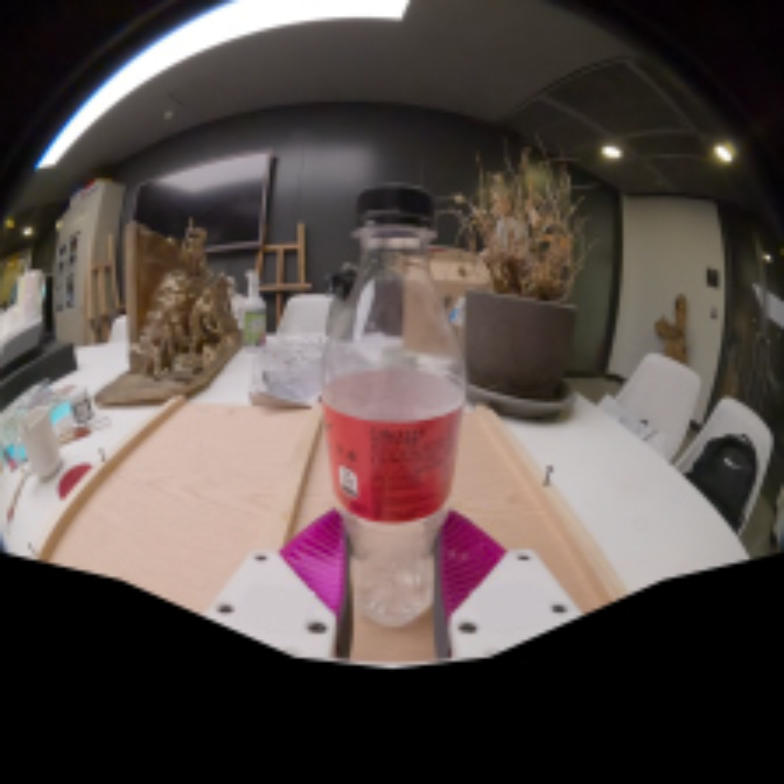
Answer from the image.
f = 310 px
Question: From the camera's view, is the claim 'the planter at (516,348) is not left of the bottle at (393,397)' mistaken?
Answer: no

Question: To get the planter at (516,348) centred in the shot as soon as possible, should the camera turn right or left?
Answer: right

